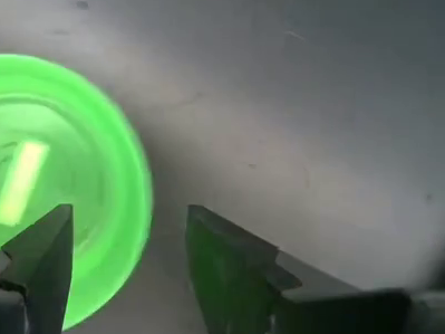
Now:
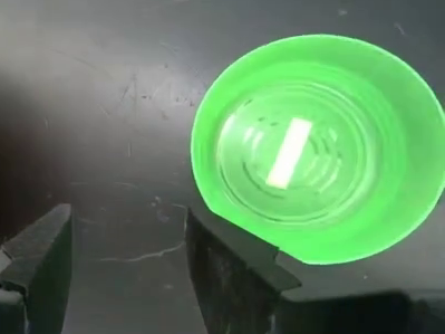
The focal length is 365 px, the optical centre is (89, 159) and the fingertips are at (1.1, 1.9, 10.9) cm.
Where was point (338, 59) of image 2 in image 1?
[43, 75]
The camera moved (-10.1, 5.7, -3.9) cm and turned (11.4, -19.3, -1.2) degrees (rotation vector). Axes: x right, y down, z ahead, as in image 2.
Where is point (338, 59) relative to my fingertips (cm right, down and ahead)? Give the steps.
Same point in image 1: (43, 75)
Lens distortion: small
With the camera's turn undone = (43, 75) rotated by (-11.4, 19.3, 1.2) degrees = (168, 149)
Parallax in x = 168 - 338 = -170 px
Pixels from centre = 168 - 89 = 79 px
Depth = (focal length · move right - pixels from centre · move ahead) / parallax = (365 · (-10.1) - 79 · (-3.9)) / (-170) = (-3686.5 - (-308.1)) / (-170) = -3378.4 / (-170) = 19.9 cm
Right of the camera ≈ 13.8 cm
Down from the camera ≈ -5.5 cm
From the fingertips = (right, down, depth) - fingertips = (13.8, -5.5, 19.9) - (1.1, 1.9, 10.9) = (12.7, -7.4, 9.0) cm
Between the fingers? no
